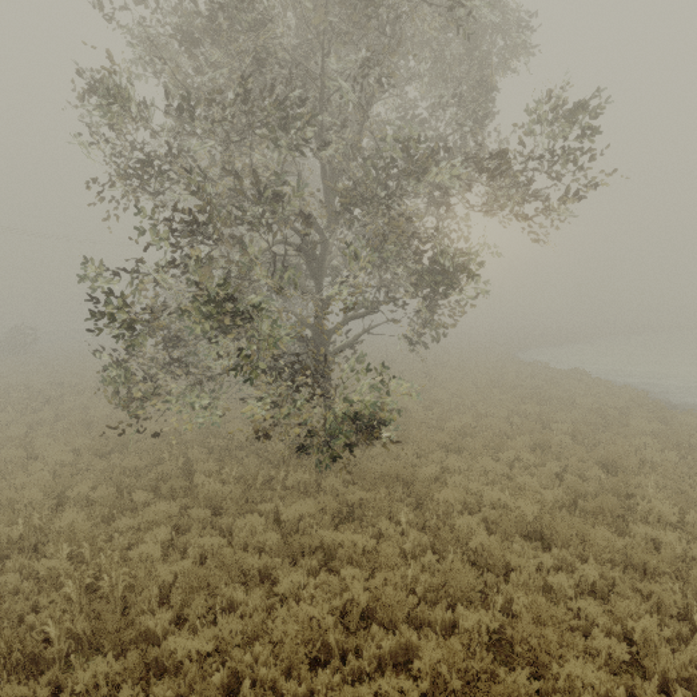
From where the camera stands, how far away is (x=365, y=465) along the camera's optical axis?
1107cm

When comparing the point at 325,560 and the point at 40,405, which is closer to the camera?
the point at 325,560

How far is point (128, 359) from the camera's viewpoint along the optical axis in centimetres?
1069

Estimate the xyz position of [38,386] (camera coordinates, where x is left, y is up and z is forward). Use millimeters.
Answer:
(15305, -1842, 21517)

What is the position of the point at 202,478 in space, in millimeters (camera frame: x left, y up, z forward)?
(3300, -2934, 9888)

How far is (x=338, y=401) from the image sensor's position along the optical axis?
26.7ft

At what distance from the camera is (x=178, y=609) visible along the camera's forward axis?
6426mm

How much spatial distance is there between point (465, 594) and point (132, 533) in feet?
21.0

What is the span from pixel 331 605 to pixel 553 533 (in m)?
4.26

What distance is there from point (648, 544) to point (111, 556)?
29.3 ft

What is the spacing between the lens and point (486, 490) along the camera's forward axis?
377 inches

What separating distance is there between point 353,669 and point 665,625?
4270mm

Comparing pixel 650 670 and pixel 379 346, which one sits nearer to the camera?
pixel 650 670

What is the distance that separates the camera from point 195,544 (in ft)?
26.0

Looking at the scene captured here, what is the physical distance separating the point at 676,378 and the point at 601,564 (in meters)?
24.0

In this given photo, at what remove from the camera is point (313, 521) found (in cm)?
849

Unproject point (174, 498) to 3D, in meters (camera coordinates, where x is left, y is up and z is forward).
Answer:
(3.95, -3.40, 9.97)

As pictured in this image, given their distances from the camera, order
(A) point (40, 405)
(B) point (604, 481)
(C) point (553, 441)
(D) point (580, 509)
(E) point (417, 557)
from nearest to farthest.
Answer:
(E) point (417, 557) < (D) point (580, 509) < (B) point (604, 481) < (C) point (553, 441) < (A) point (40, 405)

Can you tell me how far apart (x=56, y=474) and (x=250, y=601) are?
795 cm

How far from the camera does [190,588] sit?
641cm

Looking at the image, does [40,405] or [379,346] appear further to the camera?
[379,346]

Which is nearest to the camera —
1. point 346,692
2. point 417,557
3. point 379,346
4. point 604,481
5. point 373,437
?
point 346,692

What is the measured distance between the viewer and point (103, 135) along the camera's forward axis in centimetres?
708
